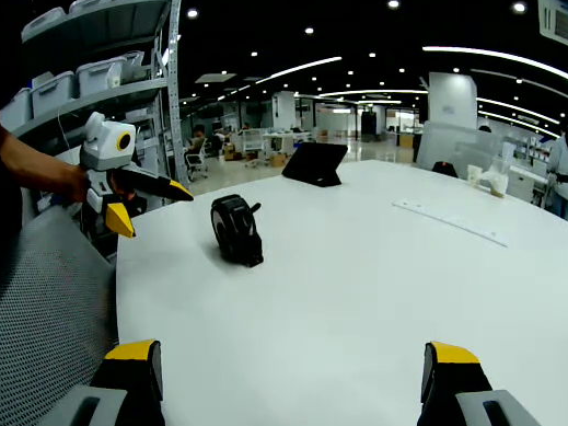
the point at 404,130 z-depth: 467.8 centimetres.
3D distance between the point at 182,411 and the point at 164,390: 2.7 centimetres.
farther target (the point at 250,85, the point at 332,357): The point at 250,85.
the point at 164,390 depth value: 13.3 centimetres.
